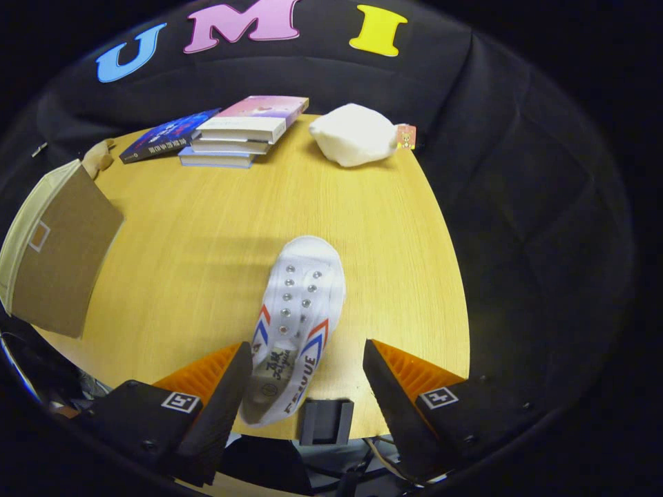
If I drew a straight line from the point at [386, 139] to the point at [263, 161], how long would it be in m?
~0.245 metres

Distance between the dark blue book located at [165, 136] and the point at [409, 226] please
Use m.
~0.562 metres

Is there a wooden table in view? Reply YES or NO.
YES

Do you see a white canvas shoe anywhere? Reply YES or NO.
YES

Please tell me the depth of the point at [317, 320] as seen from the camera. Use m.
~0.205 metres

